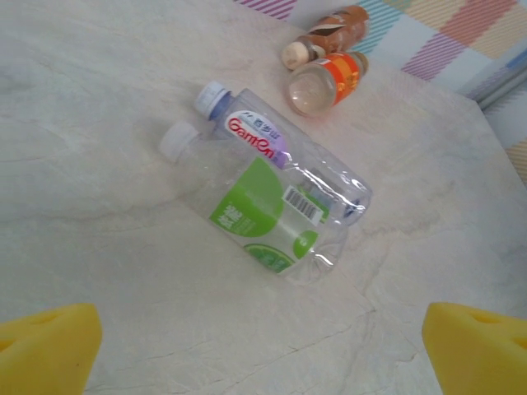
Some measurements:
If the image were cropped to keep only x >= width / 2, would the white cap at 182,133 be cut out? Return JSON.
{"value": "yes"}

If x-coordinates increased from the right edge toward the left edge, would the white cap at 182,133 have a lower x-coordinate than the brown bottle at 339,30? Return JSON.
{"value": "no"}

With y pointing up, when moving the mouse from the brown bottle at 339,30 to the white cap at 182,133, is the vertical offset positive or negative? Return JSON.
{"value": "negative"}

